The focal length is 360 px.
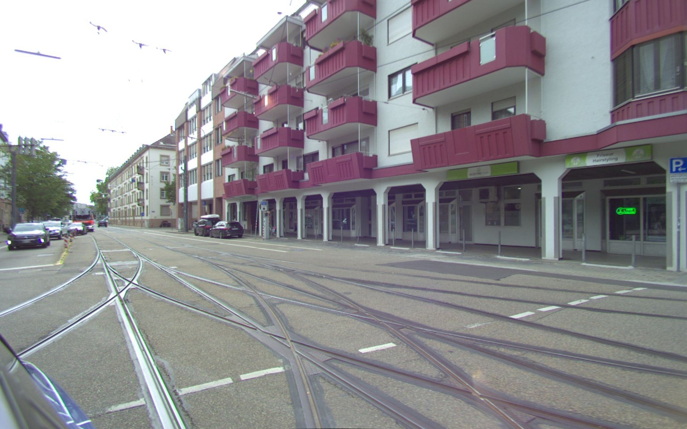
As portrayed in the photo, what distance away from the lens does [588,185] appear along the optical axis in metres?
14.5

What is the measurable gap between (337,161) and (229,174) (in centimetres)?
2006

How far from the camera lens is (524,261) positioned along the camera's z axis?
1214 cm

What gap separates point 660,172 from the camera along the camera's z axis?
42.0 ft

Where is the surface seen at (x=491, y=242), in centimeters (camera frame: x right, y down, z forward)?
(767, 143, 1792)

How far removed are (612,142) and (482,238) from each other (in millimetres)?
8943

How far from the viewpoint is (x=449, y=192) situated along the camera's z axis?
19979 millimetres

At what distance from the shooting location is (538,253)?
1378cm

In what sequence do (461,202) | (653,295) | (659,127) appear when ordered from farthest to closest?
(461,202), (659,127), (653,295)

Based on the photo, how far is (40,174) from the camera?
43.5 metres

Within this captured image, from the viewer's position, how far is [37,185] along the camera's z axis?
4623 centimetres

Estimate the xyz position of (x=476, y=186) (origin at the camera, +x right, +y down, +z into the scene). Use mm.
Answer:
(6813, -1293, 17621)

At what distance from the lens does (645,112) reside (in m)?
9.42

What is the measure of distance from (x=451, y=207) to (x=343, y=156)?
6819 millimetres

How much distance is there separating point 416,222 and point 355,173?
5596 millimetres

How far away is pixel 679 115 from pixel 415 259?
8432mm

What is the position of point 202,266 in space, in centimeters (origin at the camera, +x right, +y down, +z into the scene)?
(-469, 179, 1238)

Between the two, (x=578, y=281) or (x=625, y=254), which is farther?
(x=625, y=254)

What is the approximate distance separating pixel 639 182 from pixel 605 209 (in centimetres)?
160

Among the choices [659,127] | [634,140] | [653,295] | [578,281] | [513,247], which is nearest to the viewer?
[653,295]

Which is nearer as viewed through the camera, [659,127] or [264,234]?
[659,127]

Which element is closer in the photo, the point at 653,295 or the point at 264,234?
the point at 653,295

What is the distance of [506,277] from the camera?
349 inches
